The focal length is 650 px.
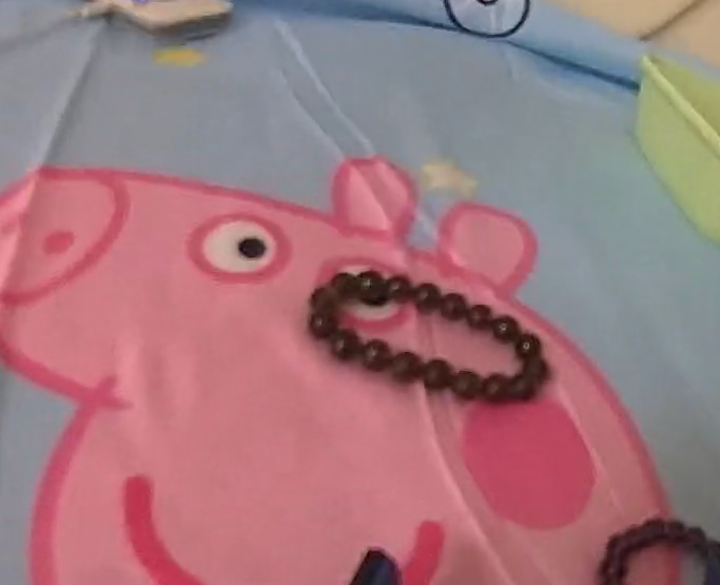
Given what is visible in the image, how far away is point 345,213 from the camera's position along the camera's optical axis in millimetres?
241

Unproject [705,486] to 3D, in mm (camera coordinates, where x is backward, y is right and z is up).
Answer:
(-183, 111, -62)

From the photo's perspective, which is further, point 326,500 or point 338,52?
point 338,52

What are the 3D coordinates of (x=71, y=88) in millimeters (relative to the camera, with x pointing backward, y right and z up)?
(-266, -135, 95)

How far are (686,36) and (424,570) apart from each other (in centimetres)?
52.2

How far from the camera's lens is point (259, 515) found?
0.480 ft

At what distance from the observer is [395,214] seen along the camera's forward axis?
0.25 metres

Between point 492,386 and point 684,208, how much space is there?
0.701 feet

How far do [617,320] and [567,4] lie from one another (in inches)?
13.17

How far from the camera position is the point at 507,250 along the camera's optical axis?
25.0 cm

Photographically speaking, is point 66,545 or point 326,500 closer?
point 66,545

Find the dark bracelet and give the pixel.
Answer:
[425, 350]

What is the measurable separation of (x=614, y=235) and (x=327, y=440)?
7.26 inches

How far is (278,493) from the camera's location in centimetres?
15.2

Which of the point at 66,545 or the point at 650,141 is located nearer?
the point at 66,545

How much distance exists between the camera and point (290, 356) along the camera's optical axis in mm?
185

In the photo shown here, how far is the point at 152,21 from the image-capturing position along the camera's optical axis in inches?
12.37

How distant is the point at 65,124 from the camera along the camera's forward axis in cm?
24.5
